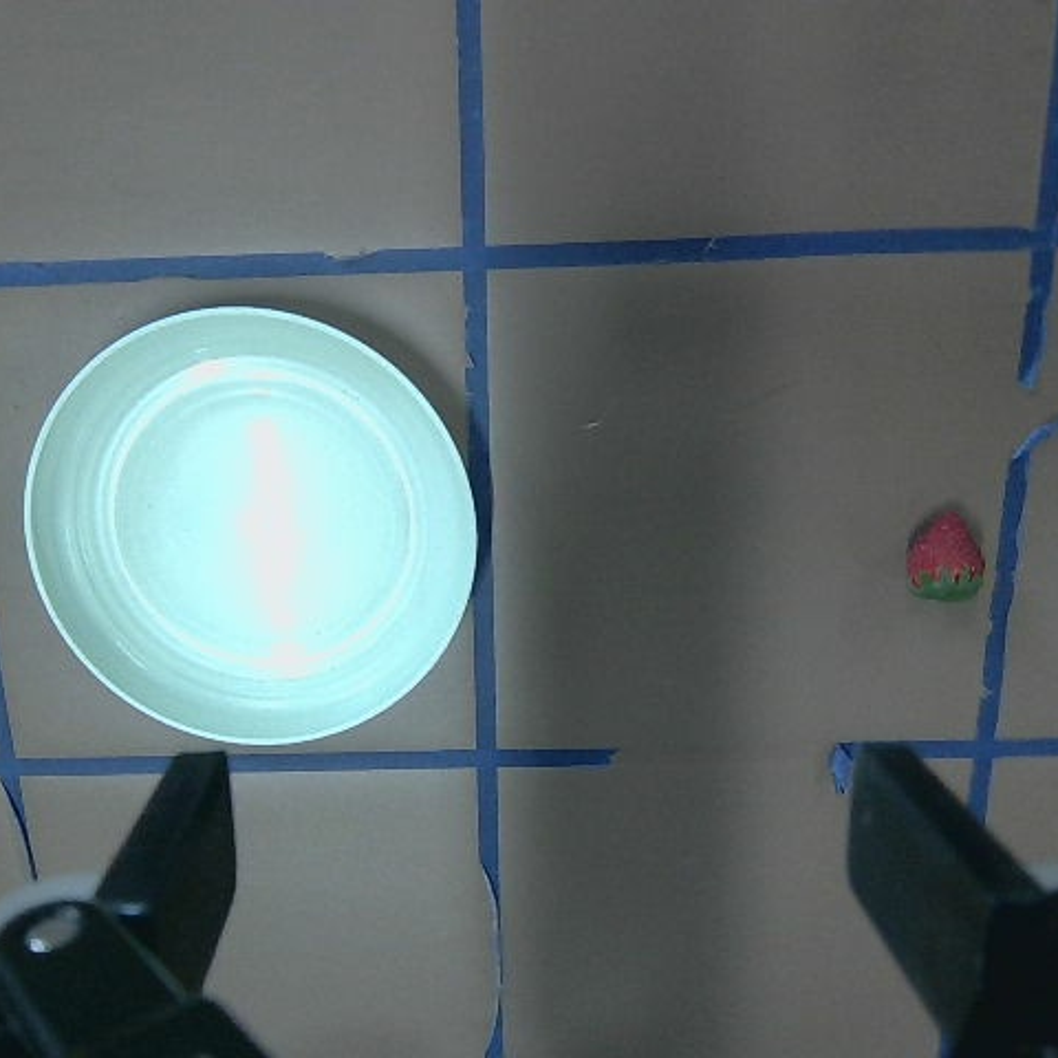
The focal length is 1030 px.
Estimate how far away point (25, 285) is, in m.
0.448
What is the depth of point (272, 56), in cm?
41.9
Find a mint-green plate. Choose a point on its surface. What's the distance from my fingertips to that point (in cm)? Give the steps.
Where the fingertips would meet: at (539, 775), depth ≈ 15.9 cm
Mint-green plate: at (254, 521), depth ≈ 46.9 cm
Forward = object depth - fingertip depth = 46.9 - 15.9 = 31.0 cm
Right of the fingertips ≈ -10.7 cm
Down from the fingertips ≈ -4.0 cm
Total distance = √(forward² + right² + down²) = √(31.0² + (-10.7)² + (-4.0)²) = 33.0 cm
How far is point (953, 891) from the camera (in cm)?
11.4
